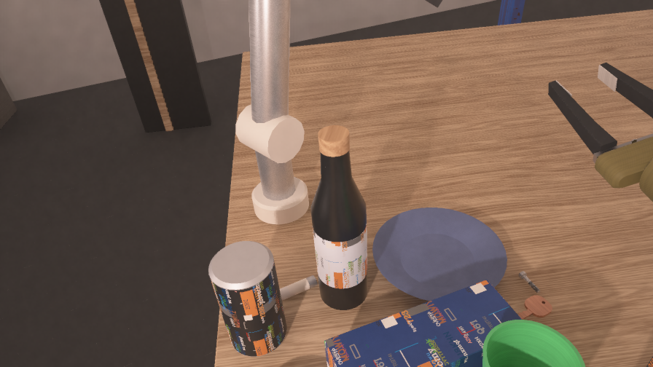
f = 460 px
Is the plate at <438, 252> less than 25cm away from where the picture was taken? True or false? false
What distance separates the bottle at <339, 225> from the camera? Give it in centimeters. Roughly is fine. The bottle at <339, 225> sits about 48cm away.
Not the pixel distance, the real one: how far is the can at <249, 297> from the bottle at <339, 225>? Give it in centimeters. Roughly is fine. Somewhere around 11cm.
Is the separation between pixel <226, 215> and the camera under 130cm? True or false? false
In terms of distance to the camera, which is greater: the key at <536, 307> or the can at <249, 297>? The key is the more distant one.
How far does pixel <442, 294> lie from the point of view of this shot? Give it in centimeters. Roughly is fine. The depth is 55cm.
